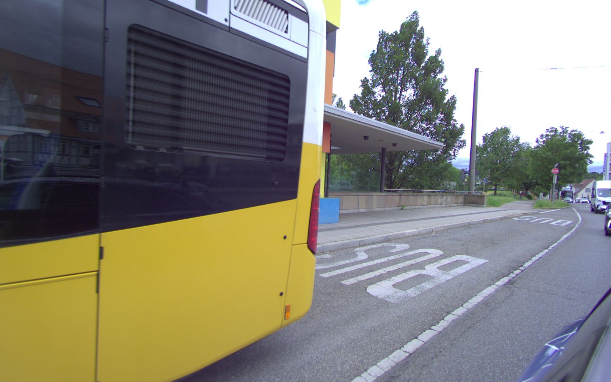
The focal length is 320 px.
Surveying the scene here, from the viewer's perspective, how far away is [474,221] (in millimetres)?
13087

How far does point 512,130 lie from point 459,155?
4280cm

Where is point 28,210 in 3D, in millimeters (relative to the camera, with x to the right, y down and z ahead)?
(-1288, 105, 1492)

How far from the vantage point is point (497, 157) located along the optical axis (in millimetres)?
57232

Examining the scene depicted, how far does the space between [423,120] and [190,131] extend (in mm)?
23548

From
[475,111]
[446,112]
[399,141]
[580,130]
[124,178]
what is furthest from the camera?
[580,130]

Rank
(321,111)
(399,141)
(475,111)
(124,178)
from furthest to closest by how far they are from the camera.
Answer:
(475,111), (399,141), (321,111), (124,178)

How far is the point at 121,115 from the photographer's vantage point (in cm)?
160

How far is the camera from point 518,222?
1407cm

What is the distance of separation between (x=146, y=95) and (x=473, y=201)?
87.6 ft

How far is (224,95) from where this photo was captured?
2.12 m

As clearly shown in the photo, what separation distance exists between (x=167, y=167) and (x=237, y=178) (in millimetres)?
461

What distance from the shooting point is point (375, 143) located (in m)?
15.4

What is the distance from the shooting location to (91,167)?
1.56 metres

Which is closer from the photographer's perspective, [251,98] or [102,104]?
[102,104]

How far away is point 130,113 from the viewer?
5.72 ft

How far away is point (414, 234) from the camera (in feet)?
30.7

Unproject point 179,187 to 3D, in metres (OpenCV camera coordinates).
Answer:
(-0.71, 0.00, 1.84)

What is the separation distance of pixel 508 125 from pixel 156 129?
2807 inches

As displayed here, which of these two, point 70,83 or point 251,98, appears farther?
point 251,98

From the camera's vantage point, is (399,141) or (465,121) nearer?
(399,141)

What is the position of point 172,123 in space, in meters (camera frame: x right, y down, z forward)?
(-0.77, -0.37, 1.89)

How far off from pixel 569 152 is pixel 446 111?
22300 millimetres
